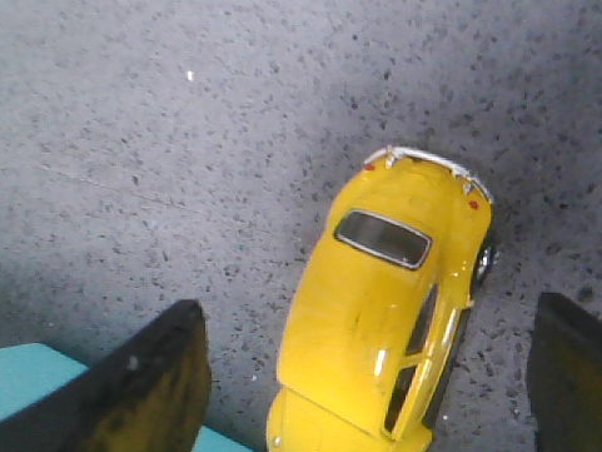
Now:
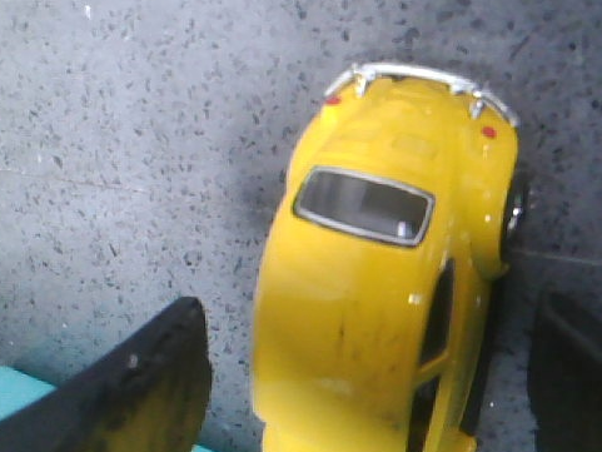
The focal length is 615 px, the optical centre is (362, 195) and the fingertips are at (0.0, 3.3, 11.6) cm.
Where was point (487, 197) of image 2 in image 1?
[466, 248]
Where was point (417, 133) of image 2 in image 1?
[425, 197]
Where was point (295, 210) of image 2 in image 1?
[336, 235]
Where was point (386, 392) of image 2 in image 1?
[380, 366]
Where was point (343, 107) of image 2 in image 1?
[376, 172]
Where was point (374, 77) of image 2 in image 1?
[401, 156]
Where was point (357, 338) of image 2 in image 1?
[367, 325]
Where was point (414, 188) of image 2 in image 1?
[419, 232]
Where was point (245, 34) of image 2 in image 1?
[310, 112]
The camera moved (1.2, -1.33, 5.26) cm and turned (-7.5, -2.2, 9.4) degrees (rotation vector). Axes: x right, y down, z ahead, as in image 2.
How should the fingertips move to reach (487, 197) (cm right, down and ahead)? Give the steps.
In image 1: (466, 248)
Lens distortion: small
Without the rotation = (466, 248) rotated by (7.5, 2.2, -9.4) degrees = (491, 148)
Parallax in y = 148 - 197 = -49 px
Pixels from centre = 148 - 195 = -47 px
Depth = (focal length * move down - pixels from centre * move ahead) / parallax = (615 * (-1.33) - (-47) * 5.26) / (-49) = (-817.95 - (-247.22)) / (-49) = -570.73 / (-49) = 11.6 cm
Right of the camera = (x - centre x) * depth / focal length = (487 - 362) * 11.6 / 615 = 2.4 cm
Down from the camera = (y - centre y) * depth / focal length = (197 - 195) * 11.6 / 615 = 0.0 cm
Offset = (right, down, depth) - fingertips = (2.4, 0.0, 11.6) - (0.0, 3.3, 11.6) = (2.4, -3.3, 0.0) cm
Would closing now pinch that exact spot? no
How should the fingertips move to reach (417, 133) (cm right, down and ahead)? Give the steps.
In image 1: (425, 197)
Lens distortion: small
Without the rotation = (425, 197) rotated by (7.5, 2.2, -9.4) degrees = (442, 104)
Parallax in y = 104 - 133 = -29 px
Pixels from centre = 104 - 195 = -91 px
Depth = (focal length * move down - pixels from centre * move ahead) / parallax = (615 * (-1.33) - (-91) * 5.26) / (-29) = (-817.95 - (-478.66)) / (-29) = -339.29 / (-29) = 11.7 cm
Right of the camera = (x - centre x) * depth / focal length = (417 - 362) * 11.7 / 615 = 1.0 cm
Down from the camera = (y - centre y) * depth / focal length = (133 - 195) * 11.7 / 615 = -1.2 cm
Offset = (right, down, depth) - fingertips = (1.0, -1.2, 11.7) - (0.0, 3.3, 11.6) = (1.0, -4.5, 0.1) cm
Would closing now pinch that exact spot? no
